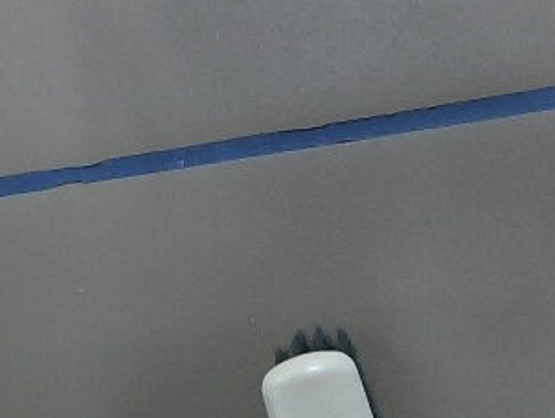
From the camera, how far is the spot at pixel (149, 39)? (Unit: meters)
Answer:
0.403 m
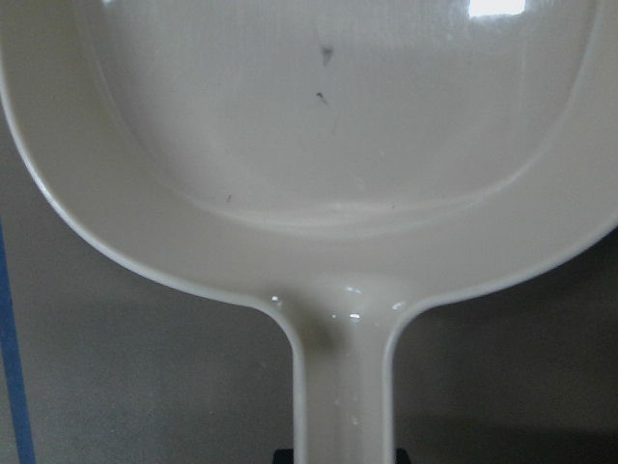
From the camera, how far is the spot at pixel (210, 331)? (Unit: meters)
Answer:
0.226 m
